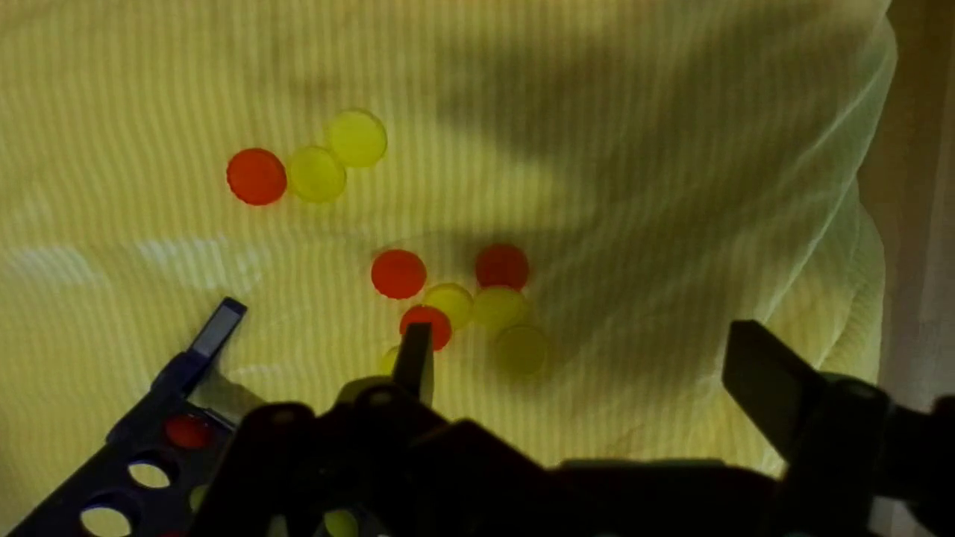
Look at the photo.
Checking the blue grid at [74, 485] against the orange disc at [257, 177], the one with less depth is the blue grid.
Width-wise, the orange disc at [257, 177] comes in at 3.4 centimetres.
